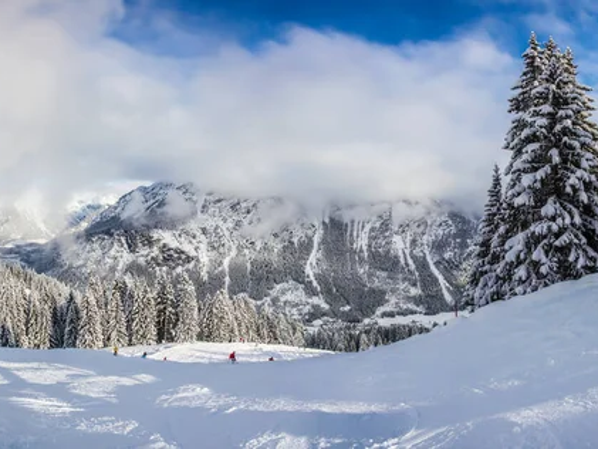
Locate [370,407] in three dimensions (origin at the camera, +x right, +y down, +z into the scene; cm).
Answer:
(213, 557, 1536)

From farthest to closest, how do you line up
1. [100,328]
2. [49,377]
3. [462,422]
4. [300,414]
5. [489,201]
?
[100,328], [489,201], [49,377], [300,414], [462,422]

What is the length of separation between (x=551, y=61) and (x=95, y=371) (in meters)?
31.1

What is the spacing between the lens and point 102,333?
244ft

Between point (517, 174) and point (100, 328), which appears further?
point (100, 328)

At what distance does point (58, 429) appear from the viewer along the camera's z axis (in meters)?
14.0

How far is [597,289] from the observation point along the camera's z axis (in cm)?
2208

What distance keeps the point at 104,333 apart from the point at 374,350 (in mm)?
59949

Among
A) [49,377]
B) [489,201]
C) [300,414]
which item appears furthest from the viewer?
[489,201]

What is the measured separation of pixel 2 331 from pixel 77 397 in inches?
2411

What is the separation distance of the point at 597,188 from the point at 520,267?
19.2 feet

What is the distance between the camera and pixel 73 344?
7492 cm

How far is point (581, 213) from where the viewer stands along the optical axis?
1098 inches

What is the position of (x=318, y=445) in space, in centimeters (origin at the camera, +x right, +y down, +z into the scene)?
(48, 557, 1256)

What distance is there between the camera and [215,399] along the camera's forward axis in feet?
61.1

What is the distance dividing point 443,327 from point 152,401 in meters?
15.0

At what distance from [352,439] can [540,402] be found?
4829 millimetres

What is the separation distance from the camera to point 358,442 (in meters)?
12.5

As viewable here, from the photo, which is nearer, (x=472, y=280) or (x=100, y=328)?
(x=472, y=280)

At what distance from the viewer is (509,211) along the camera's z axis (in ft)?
103

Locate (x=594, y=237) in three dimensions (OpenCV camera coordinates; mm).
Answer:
(15741, 721, 28006)

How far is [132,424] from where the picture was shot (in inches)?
592

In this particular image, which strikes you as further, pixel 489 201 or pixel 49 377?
pixel 489 201
